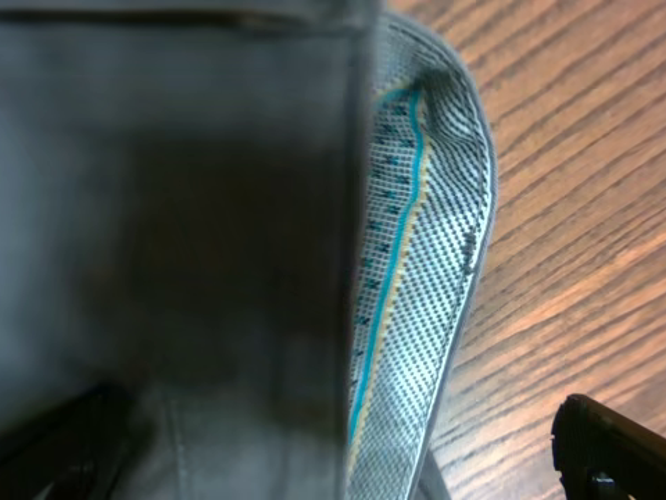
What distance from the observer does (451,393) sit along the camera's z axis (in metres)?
0.163

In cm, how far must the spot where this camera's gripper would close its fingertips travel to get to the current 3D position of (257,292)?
6.5

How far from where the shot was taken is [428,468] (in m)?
0.166

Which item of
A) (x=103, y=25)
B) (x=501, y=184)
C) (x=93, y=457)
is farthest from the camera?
(x=501, y=184)

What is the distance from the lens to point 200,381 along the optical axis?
0.498 ft

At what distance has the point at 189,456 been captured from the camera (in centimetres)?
15.0

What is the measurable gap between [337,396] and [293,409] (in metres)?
0.016

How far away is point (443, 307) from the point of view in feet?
0.486

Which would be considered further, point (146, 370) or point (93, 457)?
point (146, 370)

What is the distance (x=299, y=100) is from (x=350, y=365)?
0.294ft

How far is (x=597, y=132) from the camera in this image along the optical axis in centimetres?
15.8

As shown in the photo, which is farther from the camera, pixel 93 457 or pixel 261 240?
pixel 261 240

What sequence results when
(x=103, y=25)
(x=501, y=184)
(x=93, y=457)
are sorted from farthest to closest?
(x=501, y=184), (x=103, y=25), (x=93, y=457)

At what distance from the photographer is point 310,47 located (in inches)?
5.57

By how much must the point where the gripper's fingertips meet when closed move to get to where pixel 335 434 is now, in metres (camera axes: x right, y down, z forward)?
(-0.001, 0.031, 0.063)

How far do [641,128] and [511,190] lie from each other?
0.181ft

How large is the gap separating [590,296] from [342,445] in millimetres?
107

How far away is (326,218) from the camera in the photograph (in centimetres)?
15.0

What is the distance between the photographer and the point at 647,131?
0.526ft

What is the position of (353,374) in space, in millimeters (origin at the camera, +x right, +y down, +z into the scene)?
(7, 43, 155)

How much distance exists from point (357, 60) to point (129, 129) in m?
0.074

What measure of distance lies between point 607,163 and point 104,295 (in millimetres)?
180

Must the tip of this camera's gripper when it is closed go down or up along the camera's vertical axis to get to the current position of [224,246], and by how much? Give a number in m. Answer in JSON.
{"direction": "up", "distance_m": 0.035}

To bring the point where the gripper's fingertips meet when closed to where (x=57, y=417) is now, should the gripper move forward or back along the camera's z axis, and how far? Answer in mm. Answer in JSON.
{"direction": "back", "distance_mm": 19}

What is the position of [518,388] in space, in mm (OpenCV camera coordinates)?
(70, 52, 167)

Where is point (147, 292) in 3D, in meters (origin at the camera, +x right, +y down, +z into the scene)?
(-0.060, 0.014, 0.149)
